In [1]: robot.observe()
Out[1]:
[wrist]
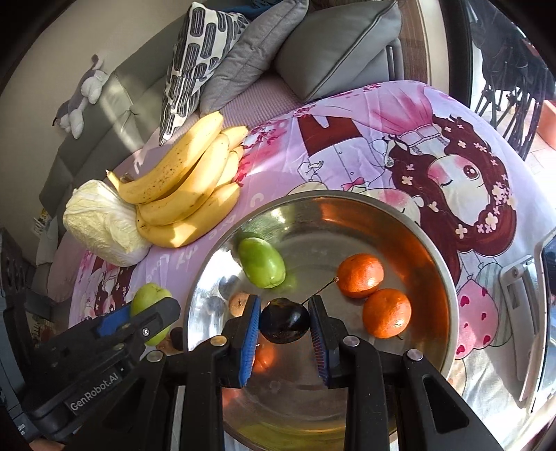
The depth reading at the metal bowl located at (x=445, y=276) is 11.7 centimetres.
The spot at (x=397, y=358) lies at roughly 6.8 centimetres from the camera.
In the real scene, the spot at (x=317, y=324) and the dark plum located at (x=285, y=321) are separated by 2.0 centimetres, point to point.
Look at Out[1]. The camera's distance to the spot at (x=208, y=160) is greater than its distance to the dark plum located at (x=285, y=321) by 13.9 centimetres.
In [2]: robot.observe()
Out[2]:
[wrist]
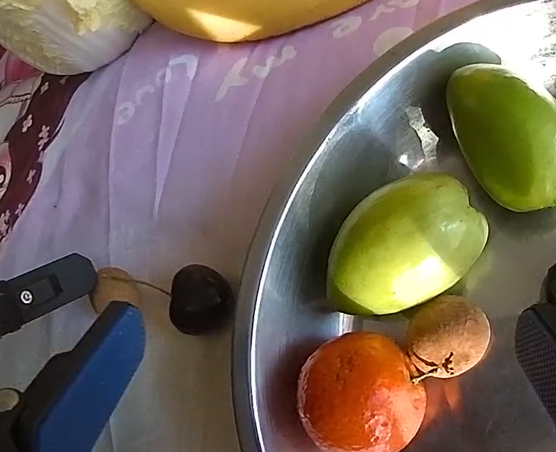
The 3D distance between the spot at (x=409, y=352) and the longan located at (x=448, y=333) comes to 1.5 centimetres.
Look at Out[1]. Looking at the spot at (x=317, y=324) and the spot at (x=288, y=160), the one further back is the spot at (x=288, y=160).
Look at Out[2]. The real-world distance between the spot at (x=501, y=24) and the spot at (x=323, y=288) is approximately 11.1 centimetres.
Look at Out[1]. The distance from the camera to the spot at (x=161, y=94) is 67.2 centimetres.
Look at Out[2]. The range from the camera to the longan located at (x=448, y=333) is 12.0 centimetres.
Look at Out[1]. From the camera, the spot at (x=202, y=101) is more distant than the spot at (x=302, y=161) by 17.2 centimetres.
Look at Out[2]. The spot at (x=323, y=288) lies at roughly 15.3 centimetres from the camera.
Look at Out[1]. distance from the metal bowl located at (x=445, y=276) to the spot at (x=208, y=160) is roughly 27.6 centimetres
